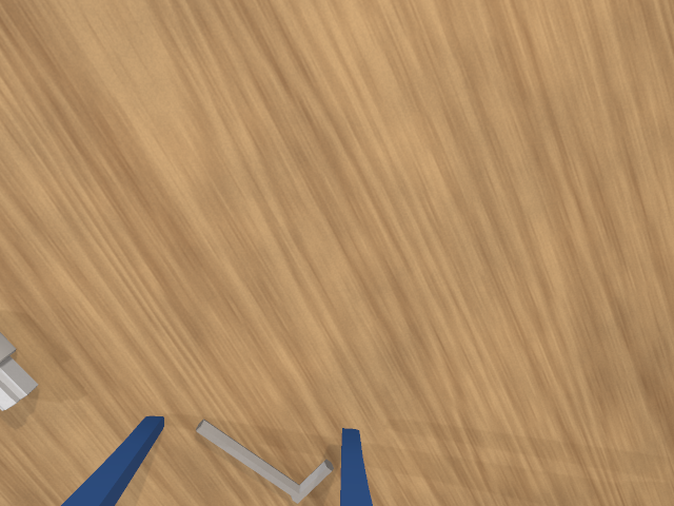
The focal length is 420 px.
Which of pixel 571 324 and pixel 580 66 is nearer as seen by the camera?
pixel 580 66

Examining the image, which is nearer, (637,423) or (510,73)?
(510,73)

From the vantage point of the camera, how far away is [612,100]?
0.151m

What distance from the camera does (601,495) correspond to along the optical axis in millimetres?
199

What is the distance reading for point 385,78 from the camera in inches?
5.64

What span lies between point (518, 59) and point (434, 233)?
0.216 ft

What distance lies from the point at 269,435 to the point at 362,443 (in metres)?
0.040

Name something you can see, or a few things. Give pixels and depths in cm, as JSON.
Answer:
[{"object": "hex key", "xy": [264, 466], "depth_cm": 17.5}]

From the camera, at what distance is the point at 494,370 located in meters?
0.176

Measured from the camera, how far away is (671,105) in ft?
0.503

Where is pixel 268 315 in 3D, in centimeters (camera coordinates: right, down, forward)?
(-2.6, 2.4, 16.2)

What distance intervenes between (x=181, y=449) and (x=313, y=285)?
0.089m

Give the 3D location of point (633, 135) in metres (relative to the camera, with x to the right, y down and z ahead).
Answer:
(0.109, -0.043, 0.155)

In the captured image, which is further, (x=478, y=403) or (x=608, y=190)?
(x=478, y=403)

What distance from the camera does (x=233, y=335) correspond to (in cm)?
16.3

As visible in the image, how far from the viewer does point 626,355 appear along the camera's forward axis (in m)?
0.180

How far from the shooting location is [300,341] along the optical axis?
0.545ft

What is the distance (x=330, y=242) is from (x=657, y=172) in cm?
12.7
